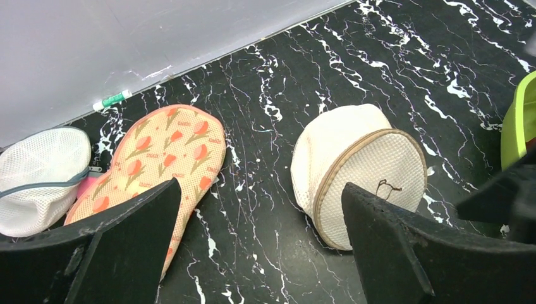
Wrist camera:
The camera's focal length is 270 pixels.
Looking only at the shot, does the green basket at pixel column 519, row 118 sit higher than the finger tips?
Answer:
yes
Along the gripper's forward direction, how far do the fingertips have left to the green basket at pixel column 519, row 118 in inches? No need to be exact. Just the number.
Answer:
7
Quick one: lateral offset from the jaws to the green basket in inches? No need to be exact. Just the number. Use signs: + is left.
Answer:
-13
